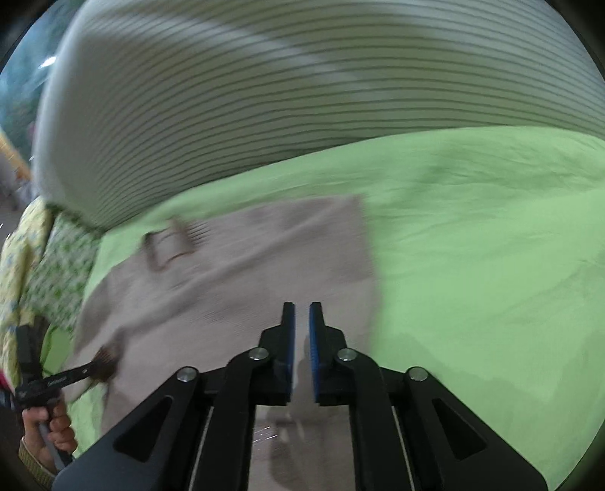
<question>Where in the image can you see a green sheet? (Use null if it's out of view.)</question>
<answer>(492,264)</answer>
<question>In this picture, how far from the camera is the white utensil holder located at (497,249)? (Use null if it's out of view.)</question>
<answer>null</answer>
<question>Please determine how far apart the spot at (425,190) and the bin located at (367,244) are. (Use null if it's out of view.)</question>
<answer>null</answer>
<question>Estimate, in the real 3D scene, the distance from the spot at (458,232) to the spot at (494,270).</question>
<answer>The distance of the spot at (458,232) from the spot at (494,270) is about 1.6 inches.</answer>
